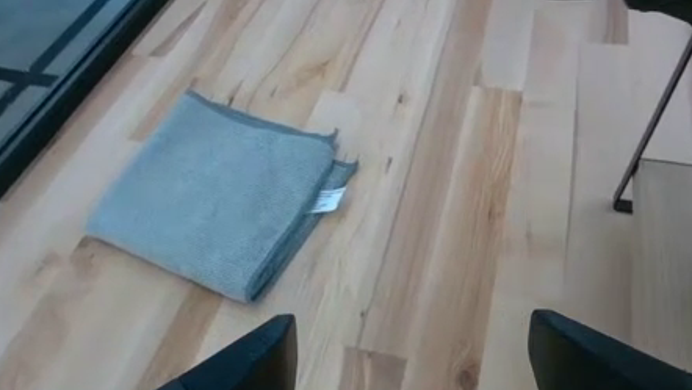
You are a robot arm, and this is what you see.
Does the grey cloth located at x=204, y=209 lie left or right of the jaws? I'd say left.
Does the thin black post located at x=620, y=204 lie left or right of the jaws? I'd say right.
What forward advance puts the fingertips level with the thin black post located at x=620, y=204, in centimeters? Around 25.9cm forward.
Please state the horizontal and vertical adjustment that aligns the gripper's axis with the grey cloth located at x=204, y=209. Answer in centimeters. Move the gripper 12.9cm left and 4.7cm down.
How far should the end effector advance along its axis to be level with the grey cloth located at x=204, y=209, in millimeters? 267mm in the pointing direction.
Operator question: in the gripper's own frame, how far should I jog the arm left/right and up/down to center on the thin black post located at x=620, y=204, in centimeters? The gripper should go 17.6cm right and 4.0cm down.
